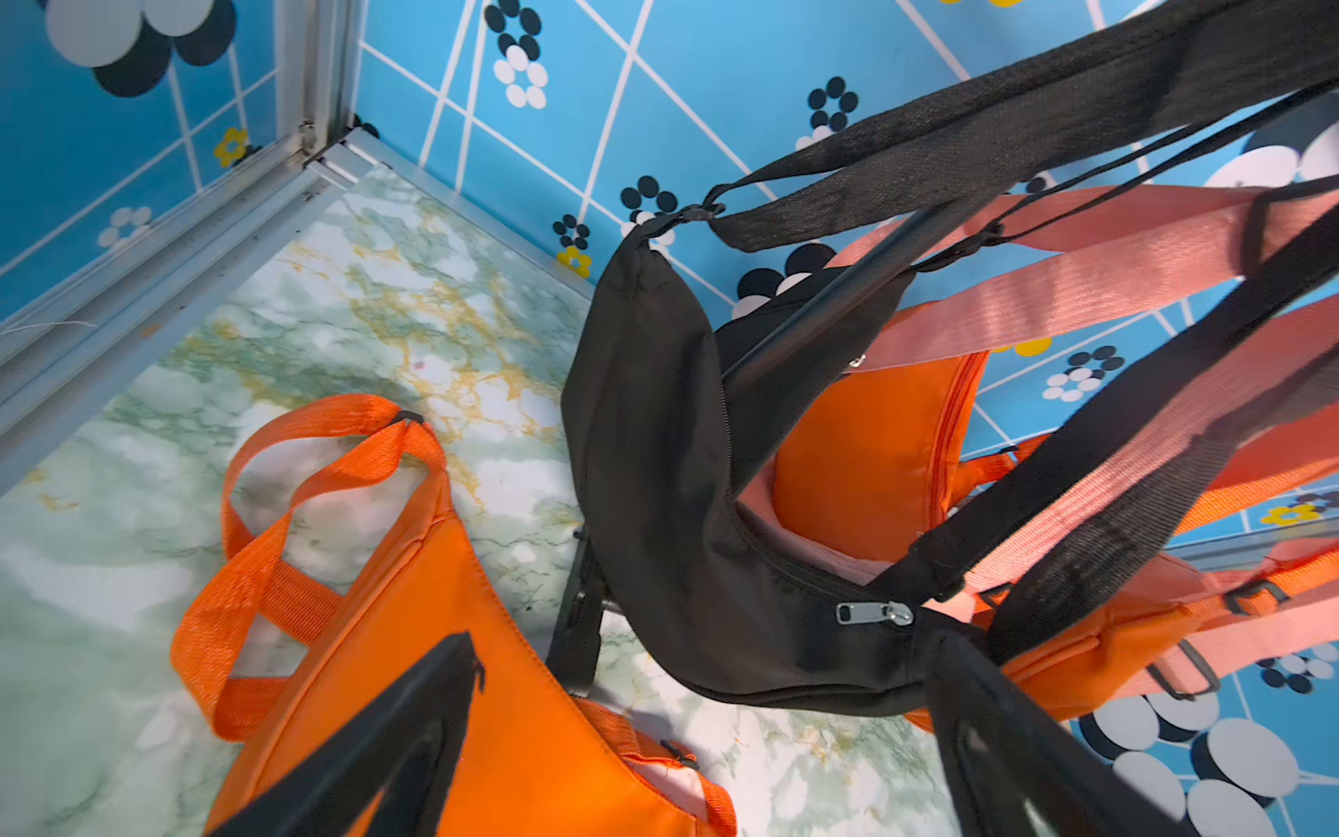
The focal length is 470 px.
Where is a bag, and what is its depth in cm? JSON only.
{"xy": [736, 527], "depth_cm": 27.1}
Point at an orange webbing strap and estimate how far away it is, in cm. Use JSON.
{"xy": [258, 585], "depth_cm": 24.1}
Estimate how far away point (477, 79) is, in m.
0.383
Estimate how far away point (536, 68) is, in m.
0.372
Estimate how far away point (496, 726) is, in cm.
26.6
